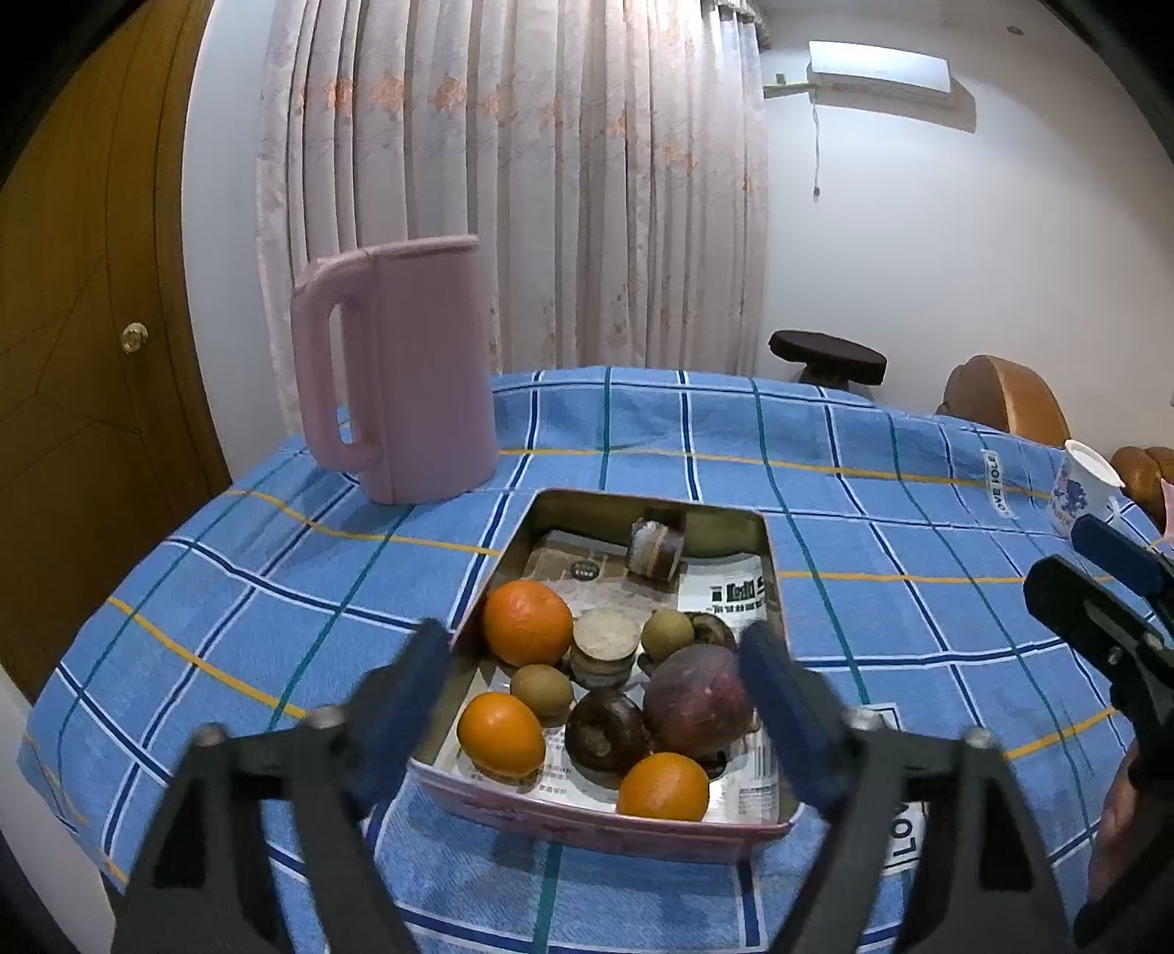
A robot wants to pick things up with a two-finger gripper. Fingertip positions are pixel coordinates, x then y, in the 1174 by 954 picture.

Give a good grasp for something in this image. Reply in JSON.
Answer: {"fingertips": [[613, 883], [630, 801]]}

